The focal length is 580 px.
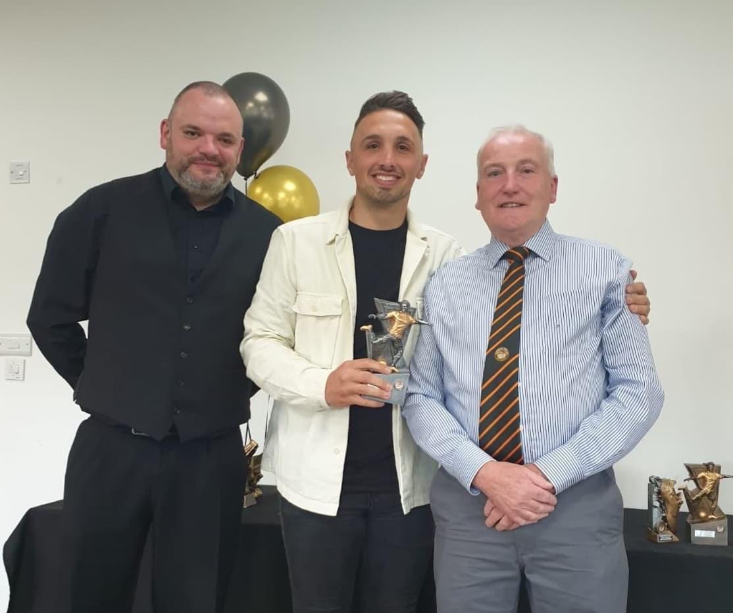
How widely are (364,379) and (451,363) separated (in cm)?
22

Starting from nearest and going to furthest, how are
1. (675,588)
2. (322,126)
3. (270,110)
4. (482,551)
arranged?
(482,551), (675,588), (270,110), (322,126)

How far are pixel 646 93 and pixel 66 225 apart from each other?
235cm

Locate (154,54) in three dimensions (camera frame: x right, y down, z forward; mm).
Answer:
(-1069, -1273, 2938)

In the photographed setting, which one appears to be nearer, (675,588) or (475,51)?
(675,588)

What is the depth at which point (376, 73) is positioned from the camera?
2.74 meters

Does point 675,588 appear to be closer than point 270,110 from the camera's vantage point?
Yes

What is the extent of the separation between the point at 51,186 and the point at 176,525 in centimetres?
217

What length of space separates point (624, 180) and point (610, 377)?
1.48 meters

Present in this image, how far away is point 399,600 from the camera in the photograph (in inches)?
60.1

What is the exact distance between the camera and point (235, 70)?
2.87 meters

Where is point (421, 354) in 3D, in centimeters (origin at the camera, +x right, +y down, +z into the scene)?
(14, 12, 150)

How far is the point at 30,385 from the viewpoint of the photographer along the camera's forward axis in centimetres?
304

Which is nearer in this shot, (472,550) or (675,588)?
(472,550)

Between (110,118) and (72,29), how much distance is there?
1.65 feet

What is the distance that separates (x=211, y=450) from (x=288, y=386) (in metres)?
0.37

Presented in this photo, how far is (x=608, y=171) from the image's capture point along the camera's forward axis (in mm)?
2557

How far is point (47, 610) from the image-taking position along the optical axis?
2182mm

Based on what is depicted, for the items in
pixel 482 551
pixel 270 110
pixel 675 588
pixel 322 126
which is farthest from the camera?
pixel 322 126

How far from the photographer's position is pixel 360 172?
1.59 metres

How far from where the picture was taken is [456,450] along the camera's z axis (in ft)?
4.31

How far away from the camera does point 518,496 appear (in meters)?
1.23

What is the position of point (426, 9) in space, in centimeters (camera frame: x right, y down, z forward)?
(28, -137, 268)
